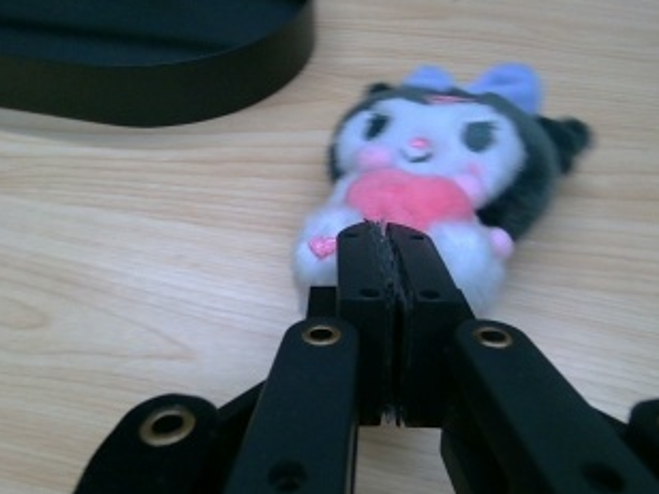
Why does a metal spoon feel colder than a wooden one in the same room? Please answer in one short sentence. Metal conducts heat away from your hand faster than wood does.
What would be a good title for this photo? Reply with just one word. Plushie
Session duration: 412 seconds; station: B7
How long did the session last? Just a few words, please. 412 seconds
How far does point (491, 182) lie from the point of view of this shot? 134 mm.
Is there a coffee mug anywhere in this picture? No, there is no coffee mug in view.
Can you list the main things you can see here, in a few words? Plush toy, black tray, black gripper, wooden surface
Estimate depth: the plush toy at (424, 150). 135 mm.
